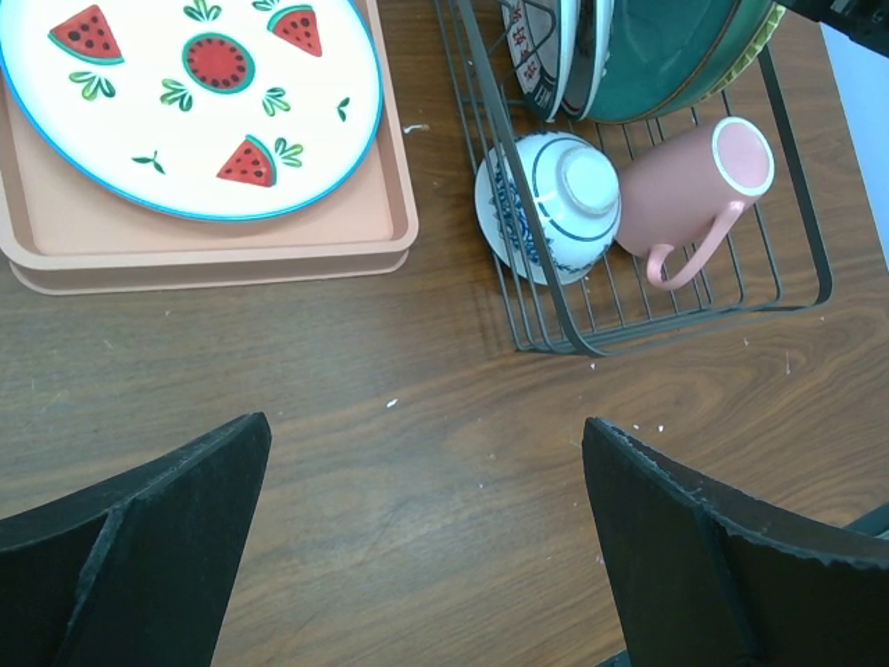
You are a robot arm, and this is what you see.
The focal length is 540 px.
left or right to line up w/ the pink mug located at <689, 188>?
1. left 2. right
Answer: 2
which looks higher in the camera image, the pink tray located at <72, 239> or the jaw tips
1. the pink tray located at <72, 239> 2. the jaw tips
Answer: 1
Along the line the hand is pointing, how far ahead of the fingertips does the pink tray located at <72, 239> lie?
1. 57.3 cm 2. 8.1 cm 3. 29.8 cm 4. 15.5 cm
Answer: 4
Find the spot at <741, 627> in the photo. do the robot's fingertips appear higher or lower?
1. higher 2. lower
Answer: 1
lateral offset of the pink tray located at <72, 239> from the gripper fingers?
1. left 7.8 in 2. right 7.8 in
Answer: 1
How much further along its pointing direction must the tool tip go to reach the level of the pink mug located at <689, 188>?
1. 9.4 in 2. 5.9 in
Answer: 1
